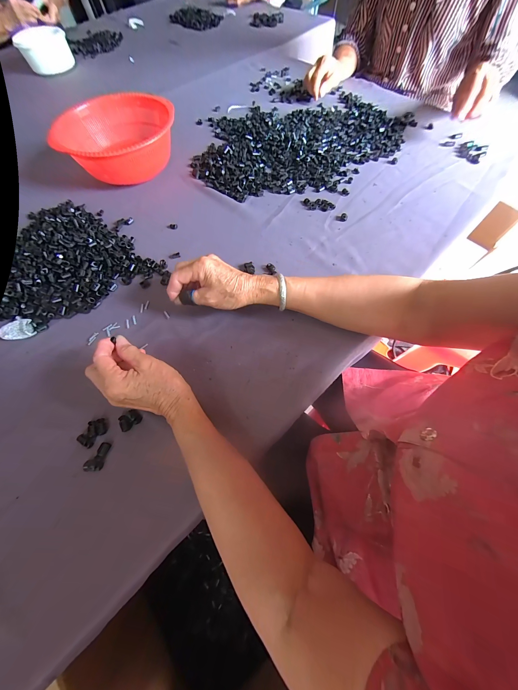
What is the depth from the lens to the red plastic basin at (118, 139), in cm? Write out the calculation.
Edges: (47, 139), (171, 139)
Actual span across the line of sight ≈ 26.7 cm
Apparent span = 171 - 47 = 124 px
Focal length ≈ 240 px
Distance = focal length * actual span / apparent span = 240 * 26.7 / 124 = 51.7 cm
